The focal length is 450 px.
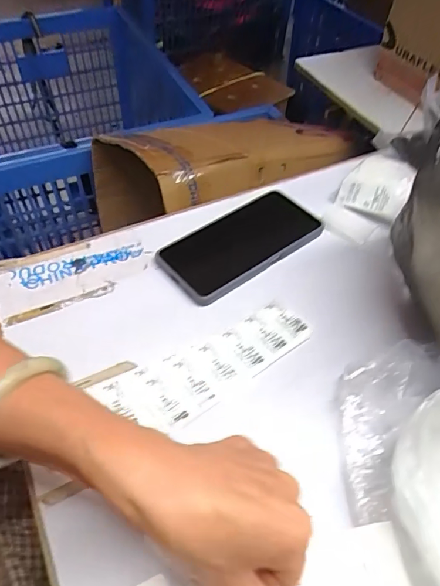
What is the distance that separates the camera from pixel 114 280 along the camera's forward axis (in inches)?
16.60

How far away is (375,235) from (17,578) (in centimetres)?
43.4

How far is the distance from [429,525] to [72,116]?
1795 millimetres

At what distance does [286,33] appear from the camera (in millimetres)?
2251

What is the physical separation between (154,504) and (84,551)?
113 millimetres

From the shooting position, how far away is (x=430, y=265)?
351mm

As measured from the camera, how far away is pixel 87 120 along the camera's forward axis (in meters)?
1.75

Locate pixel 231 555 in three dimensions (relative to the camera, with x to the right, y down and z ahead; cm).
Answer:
(0.6, 12.7, 21.7)

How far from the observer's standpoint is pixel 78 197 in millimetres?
1097

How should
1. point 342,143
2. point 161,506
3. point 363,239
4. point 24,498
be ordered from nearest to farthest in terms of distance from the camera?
1. point 161,506
2. point 24,498
3. point 363,239
4. point 342,143

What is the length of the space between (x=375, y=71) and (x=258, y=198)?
0.55 metres

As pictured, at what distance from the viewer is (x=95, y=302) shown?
0.41 meters

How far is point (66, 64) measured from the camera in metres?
1.56

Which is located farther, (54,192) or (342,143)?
(54,192)

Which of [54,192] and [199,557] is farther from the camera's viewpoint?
[54,192]

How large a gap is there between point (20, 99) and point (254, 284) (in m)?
1.53

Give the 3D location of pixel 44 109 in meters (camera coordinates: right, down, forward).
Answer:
(-0.641, -0.674, 1.645)

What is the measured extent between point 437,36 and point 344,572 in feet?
3.26

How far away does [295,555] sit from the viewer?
223 millimetres

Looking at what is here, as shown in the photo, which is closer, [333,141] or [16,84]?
[333,141]

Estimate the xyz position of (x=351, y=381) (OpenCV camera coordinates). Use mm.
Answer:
(99, 67, 340)

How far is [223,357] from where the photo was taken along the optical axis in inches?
14.39

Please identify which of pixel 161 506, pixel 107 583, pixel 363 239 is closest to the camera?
pixel 161 506
